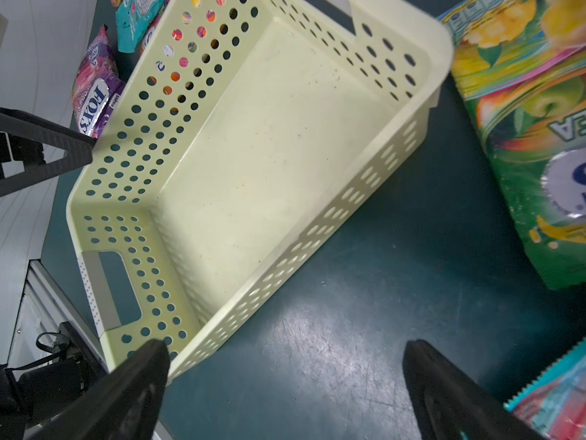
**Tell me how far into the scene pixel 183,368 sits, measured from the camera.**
Relative to the camera, pixel 183,368 sits at a depth of 19.5 centimetres.

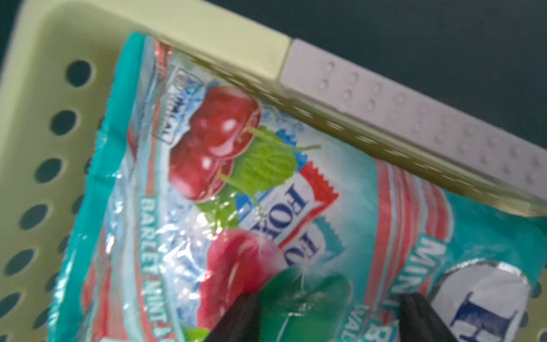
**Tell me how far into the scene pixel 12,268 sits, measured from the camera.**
Relative to the camera, pixel 12,268 sits at a depth of 10.4 centimetres.

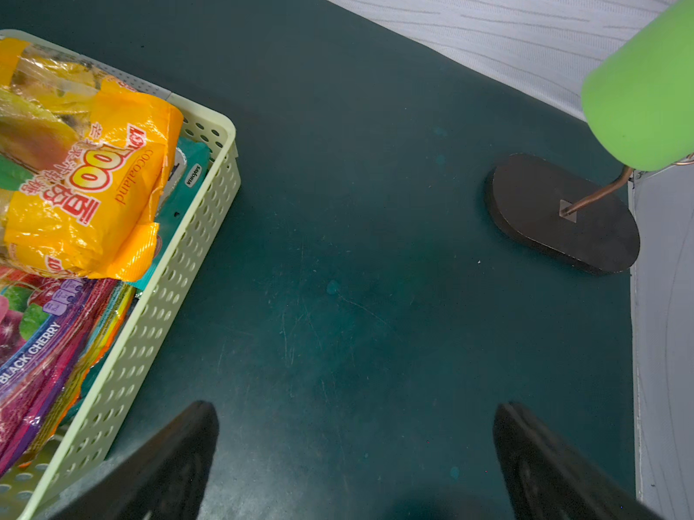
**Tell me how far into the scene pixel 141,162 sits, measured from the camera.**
Relative to the camera, pixel 141,162 sits at a depth of 21.1 centimetres.

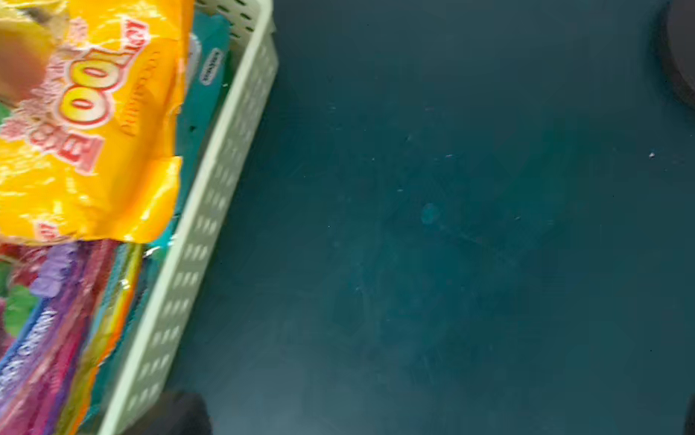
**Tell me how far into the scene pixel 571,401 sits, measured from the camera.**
Relative to the camera, pixel 571,401 sits at a depth of 34.9 centimetres.

